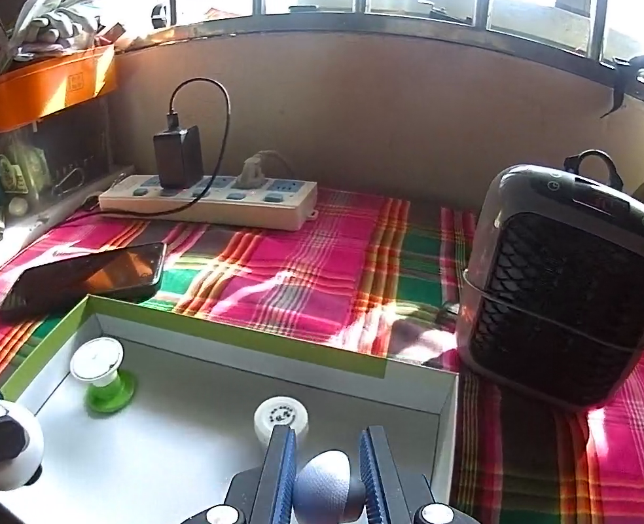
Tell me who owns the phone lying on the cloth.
I can't tell who owns the phone from this photo.
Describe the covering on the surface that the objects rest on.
A multicoloured plaid cloth
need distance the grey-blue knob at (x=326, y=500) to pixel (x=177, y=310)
About 9.0in.
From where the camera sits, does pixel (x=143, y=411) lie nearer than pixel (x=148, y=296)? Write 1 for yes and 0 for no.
1
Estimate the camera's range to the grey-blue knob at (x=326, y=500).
About 3.4in.
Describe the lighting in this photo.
Bright daylight comes from the windows at the top, leaving sunlit patches and shadows on the cloth.
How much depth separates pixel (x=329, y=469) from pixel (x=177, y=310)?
About 7.6in.
